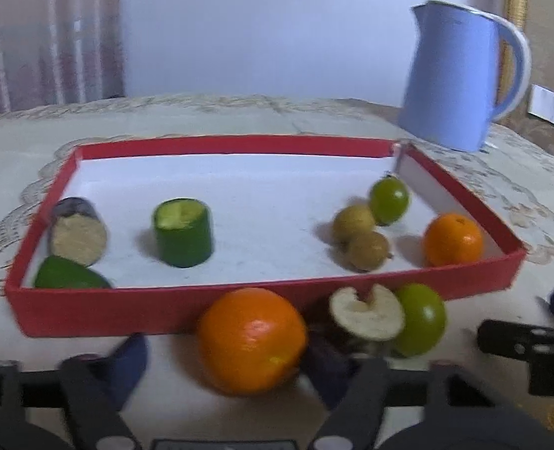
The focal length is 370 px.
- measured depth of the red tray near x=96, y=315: 5.8 in
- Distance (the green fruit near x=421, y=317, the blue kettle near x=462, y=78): 18.4 in
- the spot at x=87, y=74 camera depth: 41.9 in
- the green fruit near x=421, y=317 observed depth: 6.3 in
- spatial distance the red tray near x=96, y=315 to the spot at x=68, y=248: 2.1 in
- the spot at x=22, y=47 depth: 28.7 in
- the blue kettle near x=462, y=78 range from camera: 19.0 in
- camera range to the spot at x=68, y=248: 7.0 in
